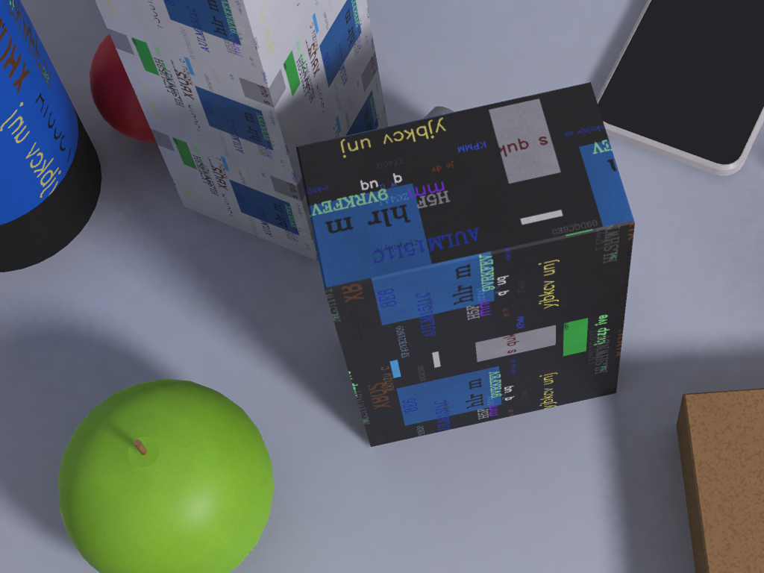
Prompt: Can you measure the box seen at (474,261) to point (163,477)?
Response: Around 14.6 cm.

Prompt: What's the camera depth reading for the box seen at (474,261)?
Response: 50.5 cm, roughly.

Prompt: Would you say point (511,65) sits under 50 cm away from the camera?
Response: No.

Prompt: How far off is point (511,65) from point (205,298)?
Response: Around 18.2 cm.

